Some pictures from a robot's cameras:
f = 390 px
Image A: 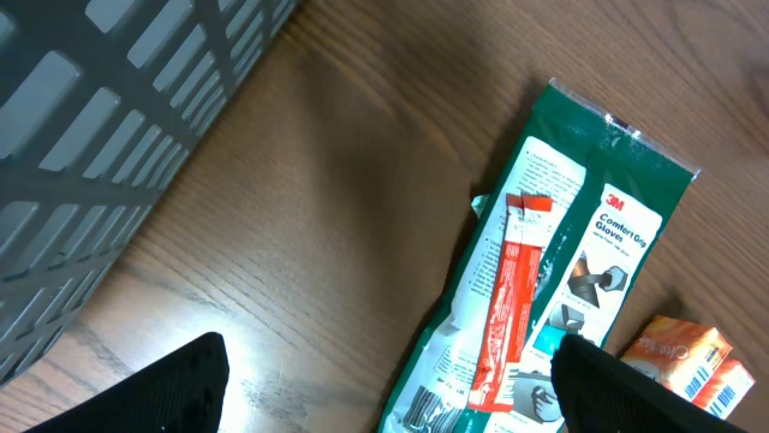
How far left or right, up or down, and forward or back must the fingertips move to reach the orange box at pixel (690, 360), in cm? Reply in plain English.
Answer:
The three-part move needed to put the fingertips on the orange box at pixel (690, 360) is 22.1 centimetres right, 14.5 centimetres down and 13.7 centimetres forward.
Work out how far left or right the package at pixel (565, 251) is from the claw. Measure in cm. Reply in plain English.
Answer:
The side offset from the fingertips to the package at pixel (565, 251) works out to 12.6 centimetres right.
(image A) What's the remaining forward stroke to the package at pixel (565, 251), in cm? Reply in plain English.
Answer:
Projected onto the approach axis, the distance from the fingertips to the package at pixel (565, 251) comes to 16.6 centimetres.
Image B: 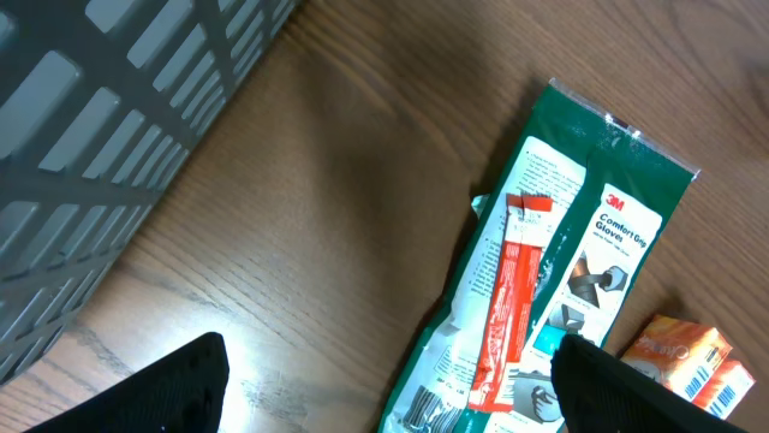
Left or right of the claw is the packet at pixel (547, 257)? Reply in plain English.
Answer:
To grasp the packet at pixel (547, 257), the jaws have to slide right.
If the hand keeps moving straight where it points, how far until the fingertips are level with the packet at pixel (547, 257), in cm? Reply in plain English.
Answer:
For the fingertips to be even with the packet at pixel (547, 257), the arm must advance 16.1 centimetres.
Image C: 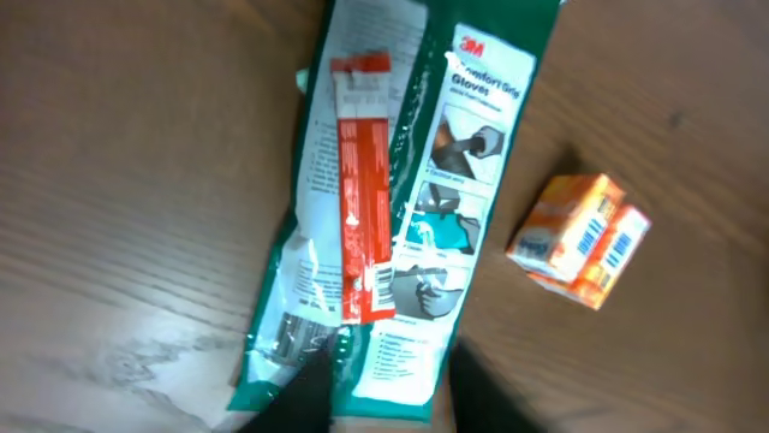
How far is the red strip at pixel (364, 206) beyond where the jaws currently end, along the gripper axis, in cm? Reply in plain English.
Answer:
The axial distance from the jaws to the red strip at pixel (364, 206) is 13.0 centimetres.
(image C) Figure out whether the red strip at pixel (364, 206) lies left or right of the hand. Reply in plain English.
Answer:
Measured against the claw, the red strip at pixel (364, 206) lies left.
